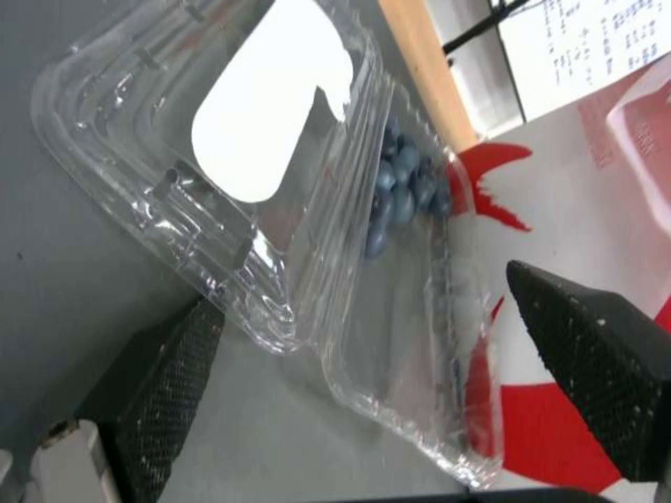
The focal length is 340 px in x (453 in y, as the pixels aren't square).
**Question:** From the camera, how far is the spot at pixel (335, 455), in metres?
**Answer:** Estimated at 0.148 metres.

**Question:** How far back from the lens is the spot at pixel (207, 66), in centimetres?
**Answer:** 13.7 centimetres, roughly.

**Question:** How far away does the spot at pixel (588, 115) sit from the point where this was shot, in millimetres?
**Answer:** The depth is 286 millimetres.

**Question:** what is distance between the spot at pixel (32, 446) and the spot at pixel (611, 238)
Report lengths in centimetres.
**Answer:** The distance is about 30.4 centimetres.

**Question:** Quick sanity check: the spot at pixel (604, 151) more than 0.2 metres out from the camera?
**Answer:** Yes

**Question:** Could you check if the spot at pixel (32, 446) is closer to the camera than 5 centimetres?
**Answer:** No

